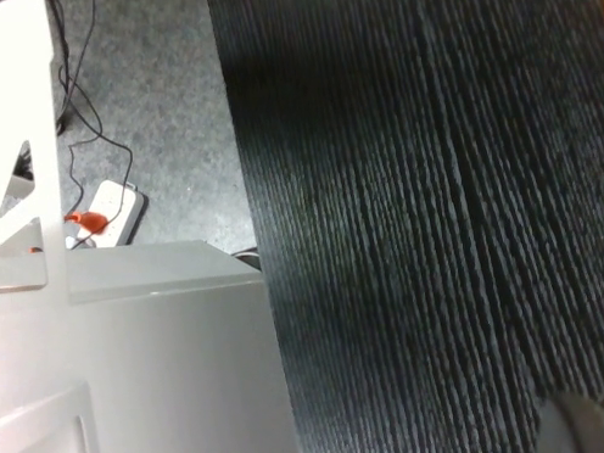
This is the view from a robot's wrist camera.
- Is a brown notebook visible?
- no
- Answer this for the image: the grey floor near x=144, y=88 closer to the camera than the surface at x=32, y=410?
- no
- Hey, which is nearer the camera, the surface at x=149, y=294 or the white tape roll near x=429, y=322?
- The camera can't see the white tape roll from here.
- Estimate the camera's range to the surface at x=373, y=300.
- about 42.9 cm
